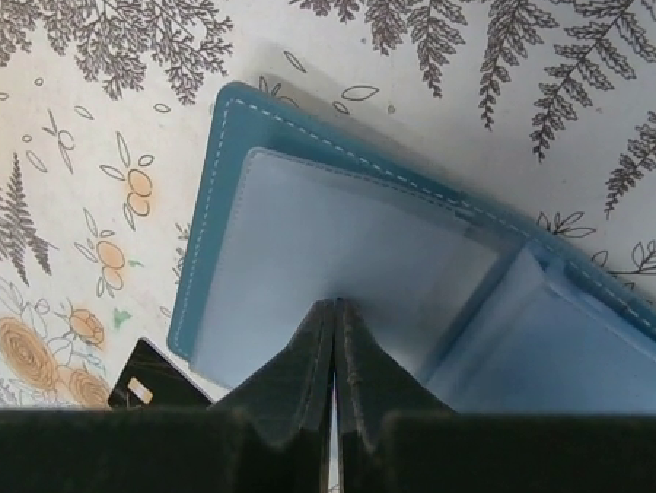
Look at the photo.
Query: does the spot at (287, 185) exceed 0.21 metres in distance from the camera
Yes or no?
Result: No
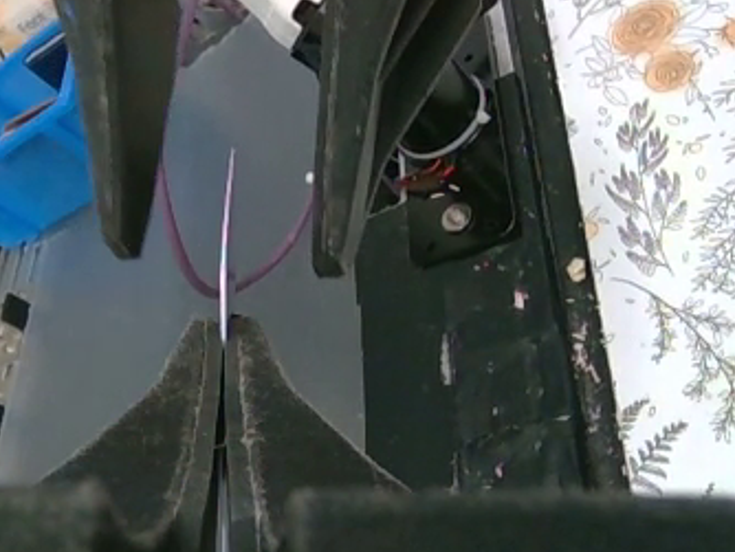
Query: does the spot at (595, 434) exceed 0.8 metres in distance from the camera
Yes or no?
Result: No
